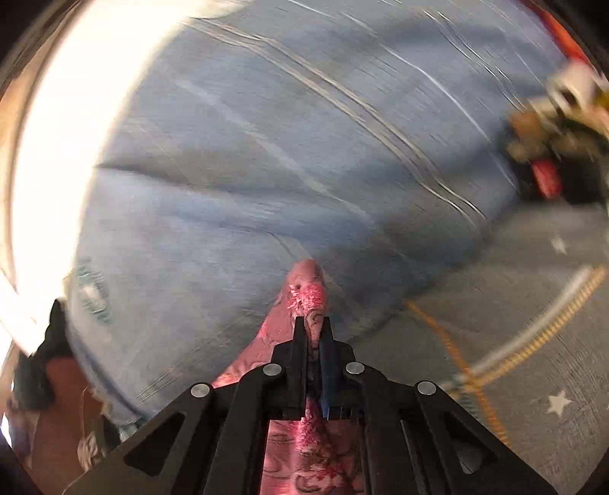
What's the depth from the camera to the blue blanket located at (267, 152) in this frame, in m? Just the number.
0.207

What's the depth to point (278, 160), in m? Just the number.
0.208

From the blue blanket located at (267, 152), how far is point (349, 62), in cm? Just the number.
12.9

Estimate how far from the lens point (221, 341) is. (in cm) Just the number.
29.2

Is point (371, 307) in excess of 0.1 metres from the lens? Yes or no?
yes

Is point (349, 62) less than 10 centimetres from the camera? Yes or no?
no

